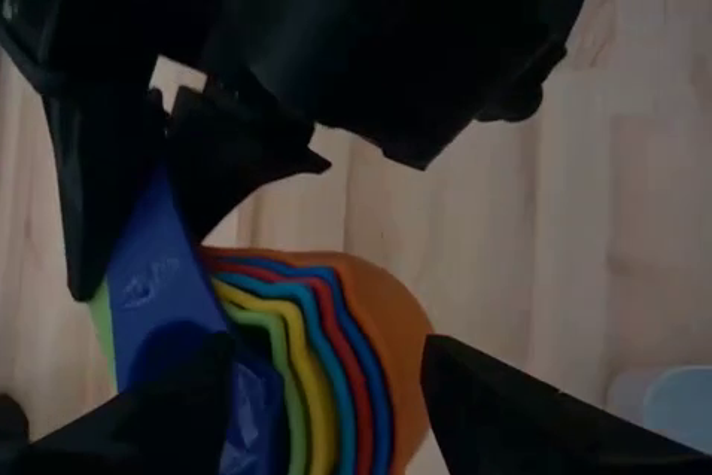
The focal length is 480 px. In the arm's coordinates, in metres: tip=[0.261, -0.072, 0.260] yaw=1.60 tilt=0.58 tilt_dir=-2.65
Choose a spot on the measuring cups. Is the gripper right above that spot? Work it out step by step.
Measuring cups: at (301, 371)
Where the gripper would land: (333, 356)
Offset right in the image ≈ -0.005 m
Offset up in the image ≈ -0.003 m
Image right, in the arm's axes = (cos(yaw), sin(yaw)) = (cos(1.60), sin(1.60)) = (-0.029, 1.000)
Image up, in the arm's axes = (-sin(yaw), cos(yaw)) = (-1.000, -0.029)
Move = offset right × image right + offset up × image up = -0.005 × (-0.029, 1.000) + (-0.003) × (-1.000, -0.029) = (0.003, -0.005) m
New position = tip + move = (0.261, -0.072) + (0.003, -0.005) = (0.264, -0.077) m
Length of the move = √(0.003² + (-0.005)²) = 0.006 m
Lined up (within 0.02 m)? 0.006 < 0.02, so yes
